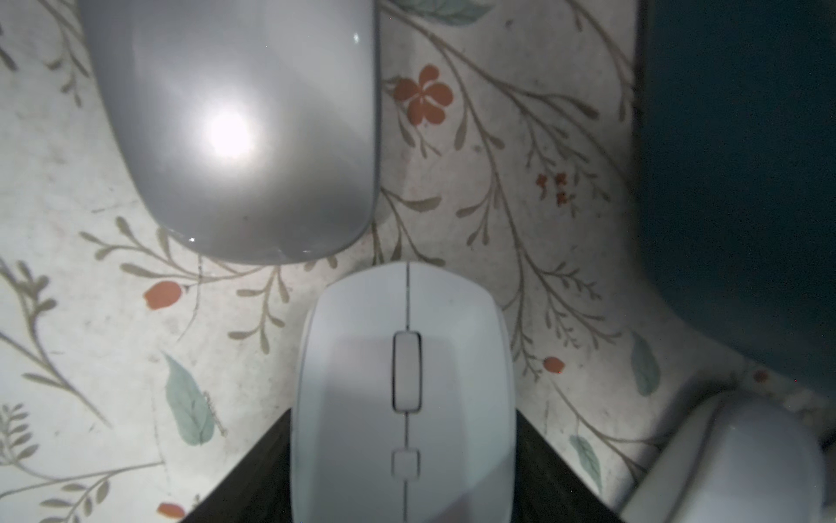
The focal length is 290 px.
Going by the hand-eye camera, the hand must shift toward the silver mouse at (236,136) up.
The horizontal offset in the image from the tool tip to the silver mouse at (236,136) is four centimetres left.
